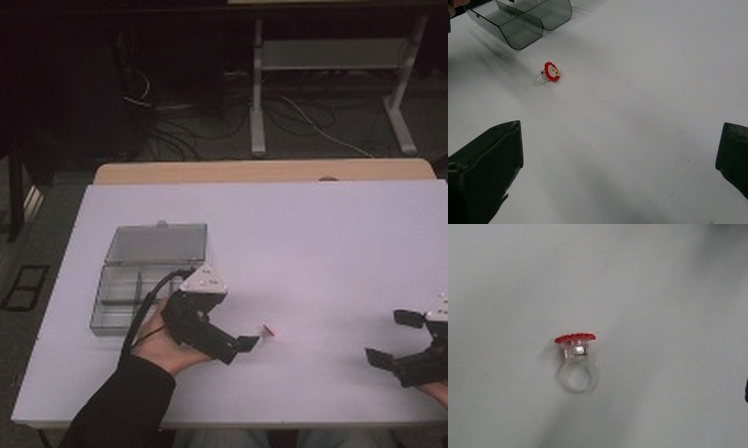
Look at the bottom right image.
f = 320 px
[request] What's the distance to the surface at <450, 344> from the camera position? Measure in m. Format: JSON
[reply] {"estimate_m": 0.179}
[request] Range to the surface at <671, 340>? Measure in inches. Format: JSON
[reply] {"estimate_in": 8.6}
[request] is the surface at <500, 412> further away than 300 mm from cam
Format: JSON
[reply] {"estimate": false}
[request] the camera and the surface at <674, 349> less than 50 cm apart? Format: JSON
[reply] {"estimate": true}
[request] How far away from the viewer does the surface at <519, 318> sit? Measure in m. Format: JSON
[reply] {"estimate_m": 0.198}
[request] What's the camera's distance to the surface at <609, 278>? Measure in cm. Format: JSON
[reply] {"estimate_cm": 23.2}
